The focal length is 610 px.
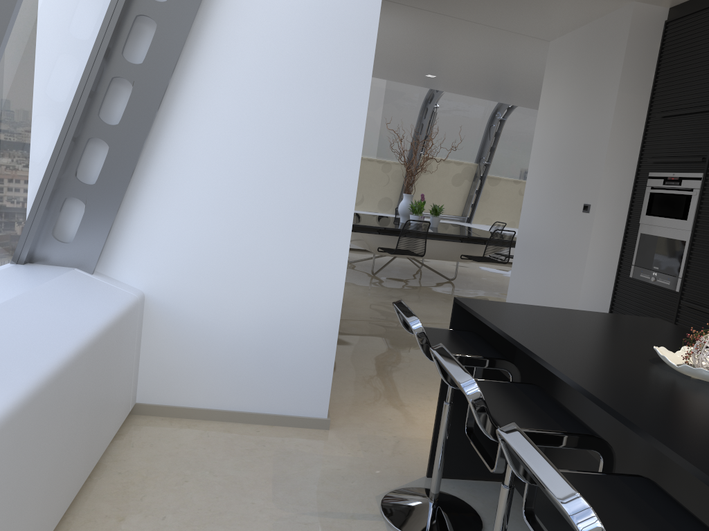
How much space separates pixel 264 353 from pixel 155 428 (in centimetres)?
63

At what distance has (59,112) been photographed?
255cm

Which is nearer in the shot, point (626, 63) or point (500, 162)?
point (626, 63)

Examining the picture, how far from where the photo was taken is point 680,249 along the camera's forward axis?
4.21 metres

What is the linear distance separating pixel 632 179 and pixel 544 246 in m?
1.07

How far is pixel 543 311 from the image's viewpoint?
2.66 metres

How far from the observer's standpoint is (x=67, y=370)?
196 centimetres

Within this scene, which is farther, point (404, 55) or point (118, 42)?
point (404, 55)

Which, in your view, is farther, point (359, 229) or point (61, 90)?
point (359, 229)

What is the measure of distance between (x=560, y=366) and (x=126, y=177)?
6.86 feet

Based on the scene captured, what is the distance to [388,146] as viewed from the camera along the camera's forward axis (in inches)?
450

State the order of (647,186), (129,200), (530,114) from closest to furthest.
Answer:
(129,200), (647,186), (530,114)

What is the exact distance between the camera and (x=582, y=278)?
16.1ft

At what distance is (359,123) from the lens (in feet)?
9.89

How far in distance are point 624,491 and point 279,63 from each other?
2368 mm

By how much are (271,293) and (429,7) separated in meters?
3.58

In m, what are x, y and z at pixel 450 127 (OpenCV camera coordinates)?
(1.81, -2.61, 11.62)

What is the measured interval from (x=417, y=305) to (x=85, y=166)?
461 cm

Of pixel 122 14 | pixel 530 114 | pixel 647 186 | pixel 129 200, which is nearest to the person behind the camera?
pixel 122 14

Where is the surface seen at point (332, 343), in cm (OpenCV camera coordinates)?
(-11, 40, 317)

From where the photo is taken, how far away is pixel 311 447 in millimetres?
2991

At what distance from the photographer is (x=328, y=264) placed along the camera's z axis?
3104 millimetres

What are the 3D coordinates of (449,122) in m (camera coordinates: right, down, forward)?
(1.79, -2.69, 11.57)
